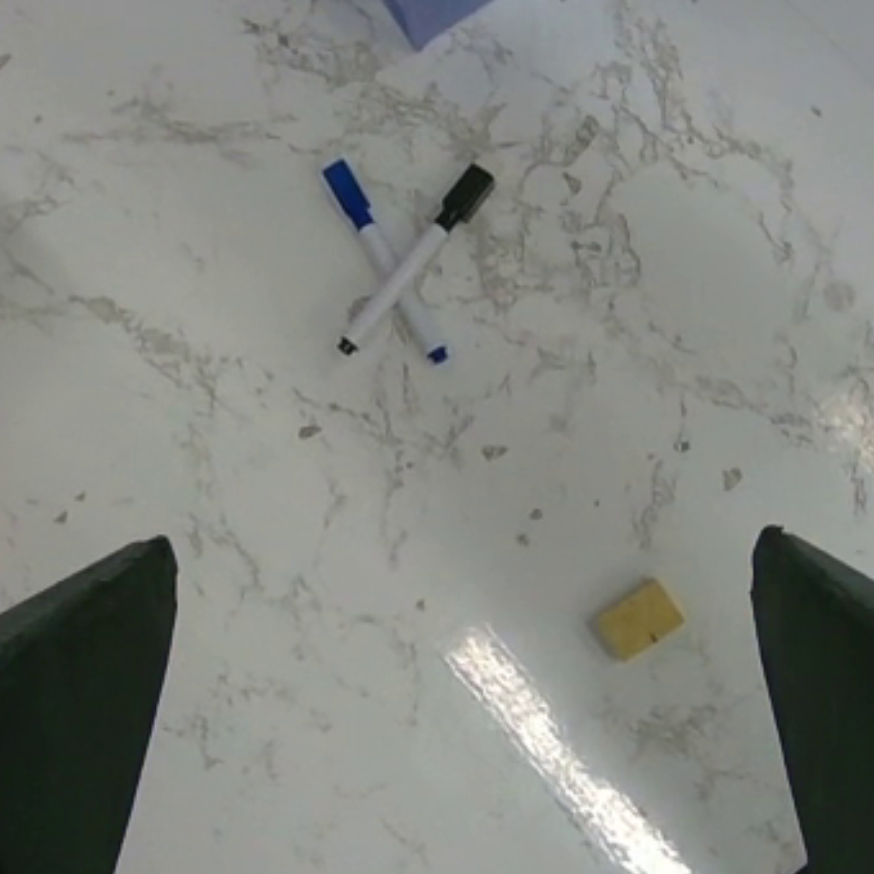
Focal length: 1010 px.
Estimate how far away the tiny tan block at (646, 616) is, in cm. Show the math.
True span: about 3.4 cm
Endpoints: (604, 645), (670, 600)
Span in pixels = sqrt((670 - 604)^2 + (645 - 600)^2) = 80 px
Distance = focal length * true span / span in pixels = 1010 * 3.4 / 80 = 42.9 cm
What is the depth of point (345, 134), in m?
0.477
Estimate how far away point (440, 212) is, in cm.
45.7
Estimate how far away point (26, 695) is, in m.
0.100
